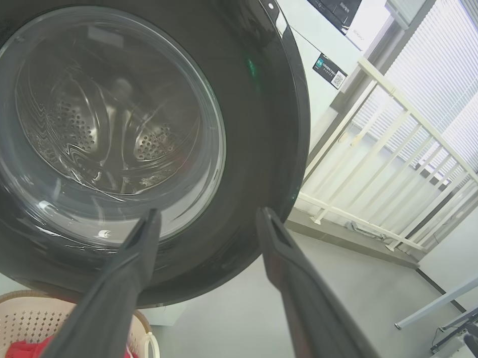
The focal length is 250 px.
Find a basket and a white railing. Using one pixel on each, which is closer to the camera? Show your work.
Basket: at (22, 316), depth ≈ 41.9 cm
White railing: at (392, 205), depth ≈ 187.4 cm
Compare the depths: 41.9 < 187.4
Closer: basket
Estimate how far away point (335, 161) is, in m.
1.603
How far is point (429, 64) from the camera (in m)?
1.330
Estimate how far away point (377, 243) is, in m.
2.033
